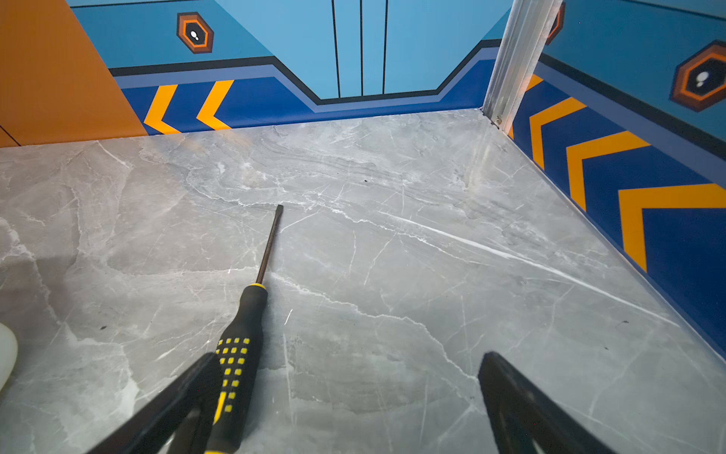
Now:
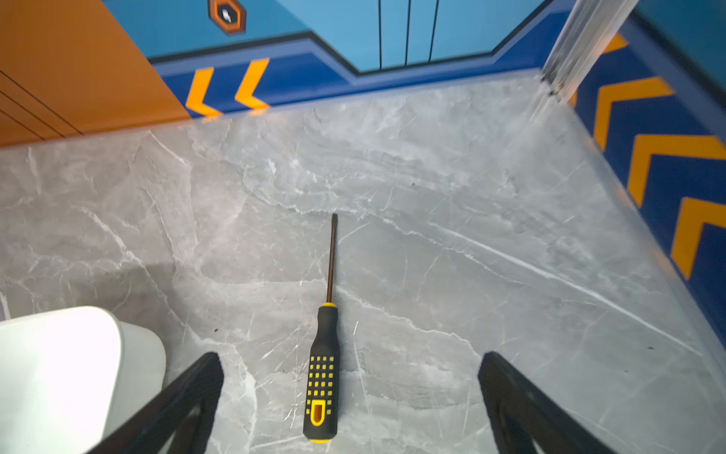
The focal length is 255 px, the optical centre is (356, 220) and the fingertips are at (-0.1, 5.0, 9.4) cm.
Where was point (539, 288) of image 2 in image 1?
[498, 268]
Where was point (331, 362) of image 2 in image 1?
[244, 346]
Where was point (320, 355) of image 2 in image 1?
[232, 336]
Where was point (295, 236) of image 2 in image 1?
[233, 226]
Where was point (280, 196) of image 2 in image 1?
[223, 191]
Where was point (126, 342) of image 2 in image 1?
out of view
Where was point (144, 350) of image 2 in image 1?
out of view
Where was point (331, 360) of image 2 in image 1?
[245, 343]
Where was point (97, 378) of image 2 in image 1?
out of view
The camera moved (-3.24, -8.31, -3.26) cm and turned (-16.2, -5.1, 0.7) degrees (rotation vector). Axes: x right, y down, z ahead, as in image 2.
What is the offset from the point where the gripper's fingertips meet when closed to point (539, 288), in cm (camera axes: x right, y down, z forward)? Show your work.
In image 1: (498, 268)
Lens distortion: small
Without the rotation = (498, 268) rotated by (16.2, 5.1, -0.7) degrees = (528, 194)
Shift in y = 194 − 288 = -94 px
Pixels from centre = 194 − 220 = -26 px
Depth = (focal length × move down − pixels from centre × move ahead) / shift = (255 × (-8.31) − (-26) × (-3.26)) / (-94) = (-2119.05 − 84.76) / (-94) = -2203.81 / (-94) = 23.4 cm
Right of the camera ≈ 16.8 cm
Down from the camera ≈ 5.9 cm
Offset = (right, down, depth) − fingertips = (16.8, 5.9, 23.4) − (-0.1, 5.0, 9.4) = (16.9, 0.9, 14.0) cm
Between the fingers? no
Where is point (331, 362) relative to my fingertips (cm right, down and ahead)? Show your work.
In image 1: (244, 346)
Lens distortion: small
Without the rotation = (244, 346) rotated by (16.2, 5.1, -0.7) degrees = (280, 264)
Shift in y = 264 − 362 = -98 px
Pixels from centre = 264 − 220 = 44 px
Depth = (focal length × move down − pixels from centre × move ahead) / shift = (255 × (-8.31) − 44 × (-3.26)) / (-98) = (-2119.05 − (-143.44)) / (-98) = -1975.61 / (-98) = 20.2 cm
Right of the camera ≈ -2.0 cm
Down from the camera ≈ 10.5 cm
Offset = (right, down, depth) − fingertips = (-2.0, 10.5, 20.2) − (-0.1, 5.0, 9.4) = (-1.9, 5.5, 10.8) cm
Between the fingers? no
